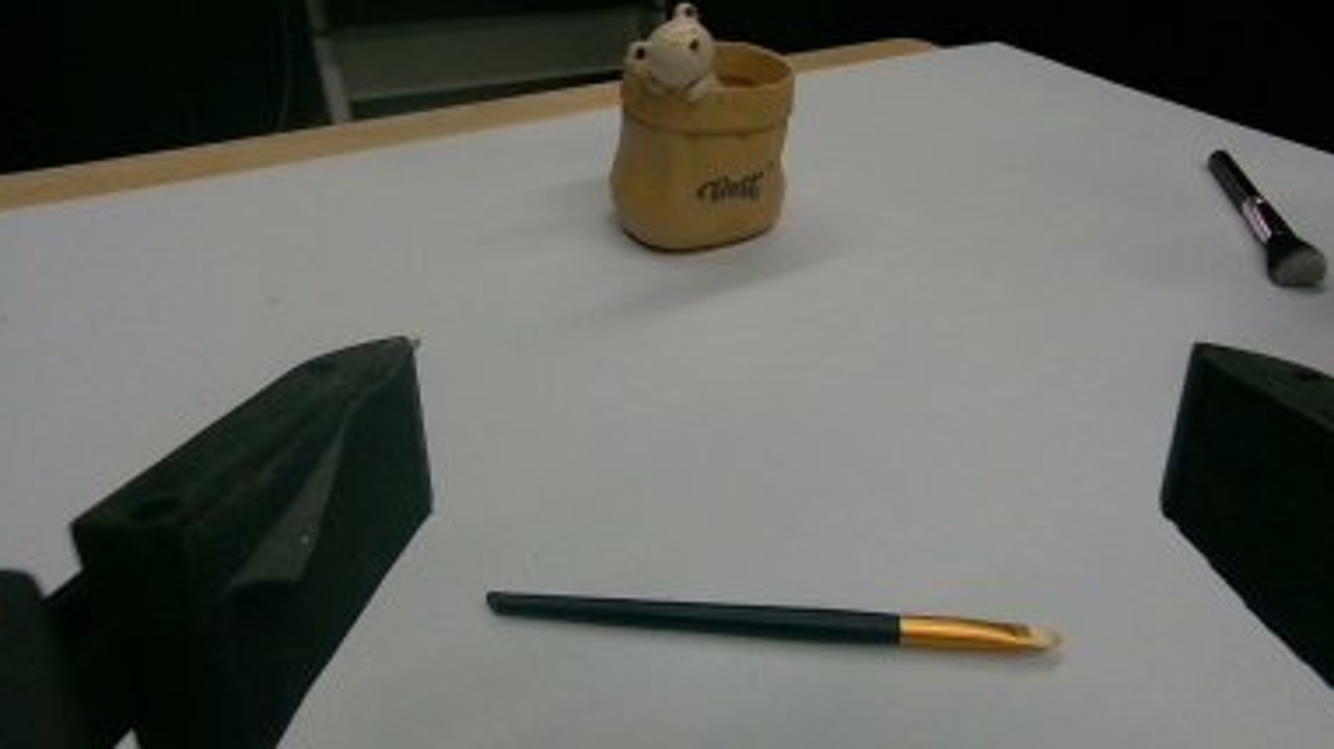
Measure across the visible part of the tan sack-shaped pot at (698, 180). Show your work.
Physical size ≈ 7.1 cm
Edge pixels: (621, 138), (778, 153)
Size in the image = √((778 - 621)² + (153 - 138)²) = 158 px
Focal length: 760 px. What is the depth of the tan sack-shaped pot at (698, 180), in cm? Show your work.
Depth = focal length × physical size / size in the image = 760 × 7.1 / 158 = 34.2 cm
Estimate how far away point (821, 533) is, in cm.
22.8
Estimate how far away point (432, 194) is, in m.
0.390
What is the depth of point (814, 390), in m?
0.283
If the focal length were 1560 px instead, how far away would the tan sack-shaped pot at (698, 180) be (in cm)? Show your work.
Depth = focal length × physical size / size in the image = 1560 × 7.1 / 158 = 70.1 cm
